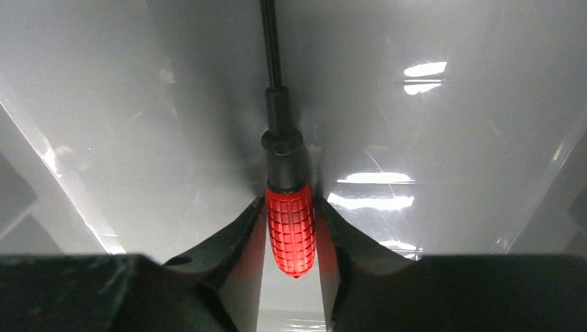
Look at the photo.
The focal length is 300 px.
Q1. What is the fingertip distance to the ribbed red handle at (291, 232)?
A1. 1.5 cm

